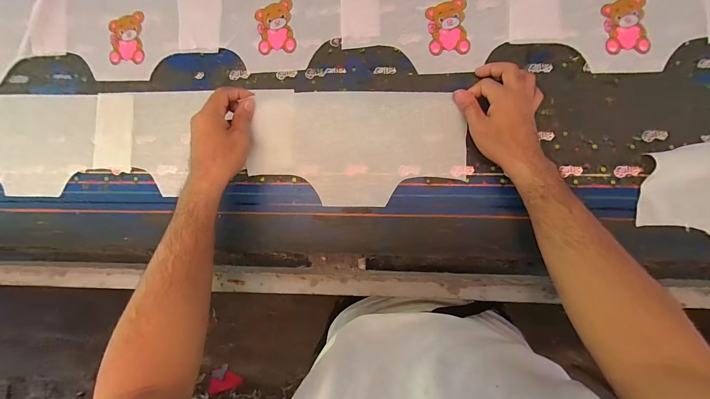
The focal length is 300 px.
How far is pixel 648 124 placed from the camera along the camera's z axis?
0.439 meters

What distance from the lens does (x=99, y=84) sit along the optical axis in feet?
1.687

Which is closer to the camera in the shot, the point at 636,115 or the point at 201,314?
the point at 201,314

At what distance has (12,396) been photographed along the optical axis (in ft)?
5.373

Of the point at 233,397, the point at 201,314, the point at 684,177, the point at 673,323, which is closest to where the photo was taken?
the point at 673,323

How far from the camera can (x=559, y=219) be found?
347mm

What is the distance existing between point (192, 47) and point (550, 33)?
57.4 centimetres

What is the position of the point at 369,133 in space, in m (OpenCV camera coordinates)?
(0.022, -0.100, 0.458)

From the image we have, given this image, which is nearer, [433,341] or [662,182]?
[433,341]

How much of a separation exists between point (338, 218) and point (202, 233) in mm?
190

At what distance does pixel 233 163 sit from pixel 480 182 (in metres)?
0.351

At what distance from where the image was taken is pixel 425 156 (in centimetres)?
45.8

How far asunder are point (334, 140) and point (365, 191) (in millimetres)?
91

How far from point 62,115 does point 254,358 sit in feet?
5.010

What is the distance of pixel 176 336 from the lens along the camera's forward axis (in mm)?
326

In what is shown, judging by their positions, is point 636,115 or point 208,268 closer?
point 208,268

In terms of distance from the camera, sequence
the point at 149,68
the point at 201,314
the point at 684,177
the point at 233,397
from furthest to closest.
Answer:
the point at 233,397
the point at 149,68
the point at 684,177
the point at 201,314

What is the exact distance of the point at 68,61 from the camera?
1.713 feet

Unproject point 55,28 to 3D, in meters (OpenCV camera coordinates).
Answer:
(-0.517, -0.295, 0.522)

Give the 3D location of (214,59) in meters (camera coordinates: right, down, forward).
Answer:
(-0.232, -0.232, 0.502)

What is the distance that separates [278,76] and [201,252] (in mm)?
296

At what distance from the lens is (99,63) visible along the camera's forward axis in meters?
0.515

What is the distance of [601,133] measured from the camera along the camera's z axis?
44.5cm
